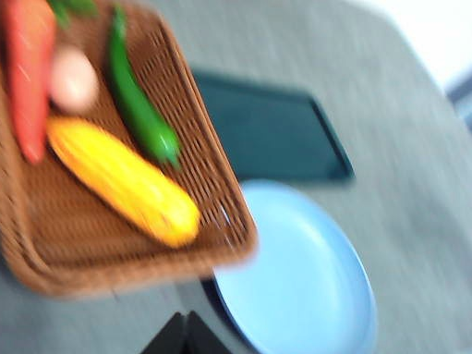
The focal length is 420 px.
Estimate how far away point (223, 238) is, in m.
0.353
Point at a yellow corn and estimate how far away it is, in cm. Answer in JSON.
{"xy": [122, 180], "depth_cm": 31.7}
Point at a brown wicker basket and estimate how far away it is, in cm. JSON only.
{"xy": [8, 226], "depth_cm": 24.7}
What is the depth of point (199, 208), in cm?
37.4
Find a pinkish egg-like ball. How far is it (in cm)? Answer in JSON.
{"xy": [73, 79], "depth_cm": 35.3}
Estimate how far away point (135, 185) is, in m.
0.317
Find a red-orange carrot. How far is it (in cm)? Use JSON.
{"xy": [27, 74], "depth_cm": 33.3}
